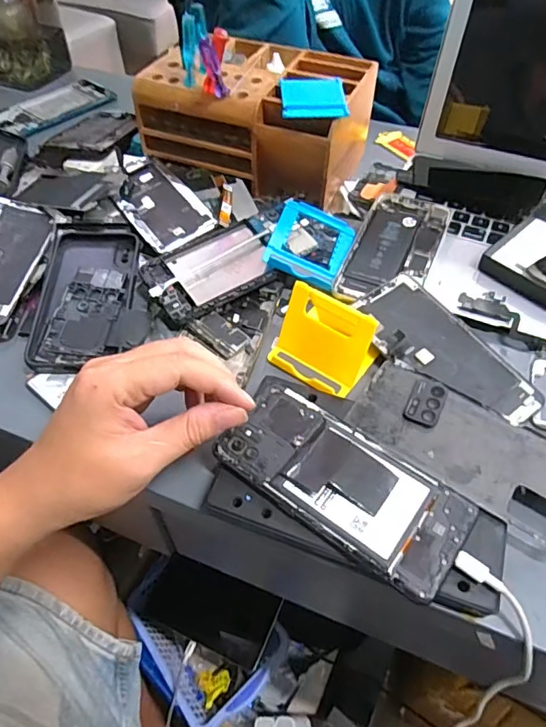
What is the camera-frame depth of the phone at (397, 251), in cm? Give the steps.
Opposite edges: (402, 194), (357, 300)
Physical size parallel to the image plane ≈ 10.7 cm
Size in pixels = sqrt((402 - 357)^2 + (300 - 194)^2) = 115 px
Focal length ≈ 510 px
Distance = focal length * physical size / size in pixels = 510 * 10.7 / 115 = 47.5 cm
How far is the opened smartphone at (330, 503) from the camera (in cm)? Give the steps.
Opposite edges: (223, 433), (444, 580)
Physical size parallel to the image plane ≈ 16.7 cm
Size in pixels = sqrt((444 - 223)^2 + (580 - 433)^2) = 265 px
Distance = focal length * physical size / size in pixels = 510 * 16.7 / 265 = 32.1 cm
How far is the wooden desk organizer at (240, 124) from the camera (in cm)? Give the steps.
Opposite edges: (132, 95), (368, 136)
Physical size parallel to the image plane ≈ 25.3 cm
Size in pixels = sqrt((368 - 132)^2 + (136 - 95)^2) = 240 px
Distance = focal length * physical size / size in pixels = 510 * 25.3 / 240 = 53.8 cm
